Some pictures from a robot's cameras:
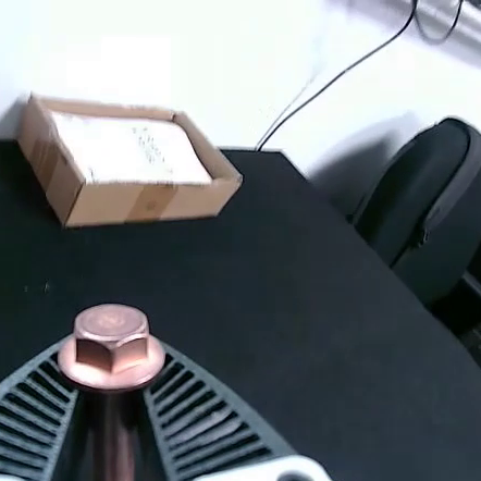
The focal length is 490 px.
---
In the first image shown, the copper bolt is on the left.
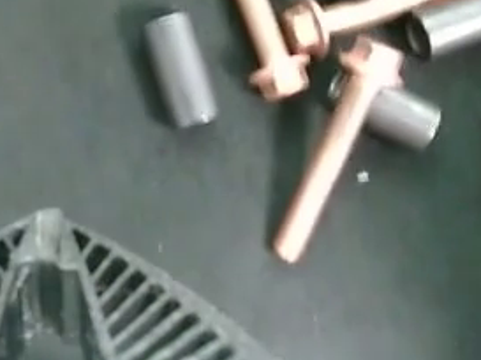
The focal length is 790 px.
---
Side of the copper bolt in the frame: right.
